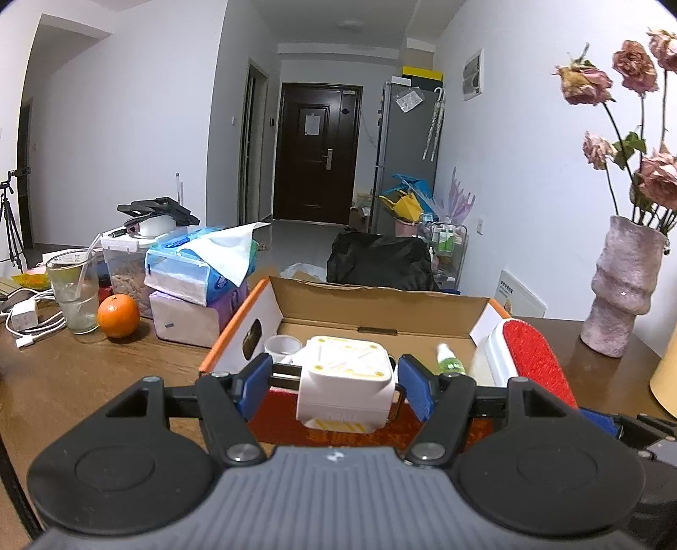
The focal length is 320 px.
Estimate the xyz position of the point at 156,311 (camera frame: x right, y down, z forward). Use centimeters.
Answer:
(-23.1, 3.7, 35.8)

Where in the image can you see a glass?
(78, 296)

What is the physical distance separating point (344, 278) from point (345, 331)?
1001mm

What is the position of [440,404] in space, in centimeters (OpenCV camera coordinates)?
(2.9, 3.5, 8.2)

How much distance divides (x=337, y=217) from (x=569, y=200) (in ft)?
12.995

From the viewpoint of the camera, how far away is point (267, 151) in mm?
4039

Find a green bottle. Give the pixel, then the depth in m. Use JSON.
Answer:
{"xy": [451, 362], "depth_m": 0.344}

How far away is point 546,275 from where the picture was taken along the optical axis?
1034 millimetres

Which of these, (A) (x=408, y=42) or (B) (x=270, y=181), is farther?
(B) (x=270, y=181)

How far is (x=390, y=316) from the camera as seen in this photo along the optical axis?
44.9cm

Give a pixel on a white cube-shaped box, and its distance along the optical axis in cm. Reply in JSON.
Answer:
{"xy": [345, 383], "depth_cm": 12.6}

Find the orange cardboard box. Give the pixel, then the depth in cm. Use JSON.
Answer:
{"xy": [237, 326], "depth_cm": 31.0}

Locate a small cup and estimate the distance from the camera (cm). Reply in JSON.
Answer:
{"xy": [282, 345], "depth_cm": 37.0}

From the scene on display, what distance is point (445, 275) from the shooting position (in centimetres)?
201.3

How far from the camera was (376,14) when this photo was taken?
254.5 centimetres

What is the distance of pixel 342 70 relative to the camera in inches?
150.19

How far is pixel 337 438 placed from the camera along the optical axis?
236mm

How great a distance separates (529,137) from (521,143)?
0.075 m

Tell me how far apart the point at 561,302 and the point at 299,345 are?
1.010 m

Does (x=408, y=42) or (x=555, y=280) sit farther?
(x=408, y=42)

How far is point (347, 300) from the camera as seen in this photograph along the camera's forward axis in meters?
0.443

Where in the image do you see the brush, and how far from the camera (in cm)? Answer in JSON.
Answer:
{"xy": [529, 360], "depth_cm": 18.4}

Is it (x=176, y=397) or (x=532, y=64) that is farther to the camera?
(x=532, y=64)
